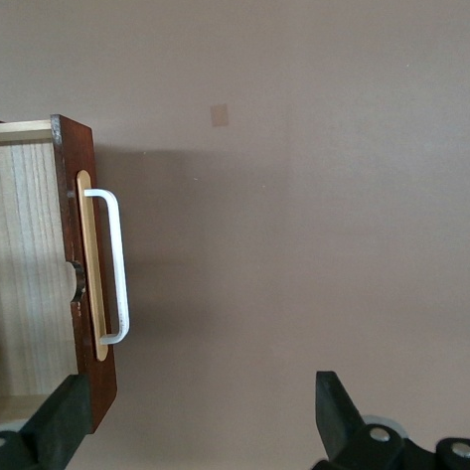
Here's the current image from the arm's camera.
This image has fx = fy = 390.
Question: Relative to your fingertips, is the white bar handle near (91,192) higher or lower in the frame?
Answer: The white bar handle near (91,192) is higher in the frame.

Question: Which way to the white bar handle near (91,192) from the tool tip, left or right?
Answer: Should be left.

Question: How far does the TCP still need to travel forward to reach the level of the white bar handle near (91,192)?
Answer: Approx. 239mm.

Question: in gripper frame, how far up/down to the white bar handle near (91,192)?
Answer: It's 59mm up in the gripper's frame.

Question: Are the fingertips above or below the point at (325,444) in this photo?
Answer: In the photo, the fingertips are above the point at (325,444).

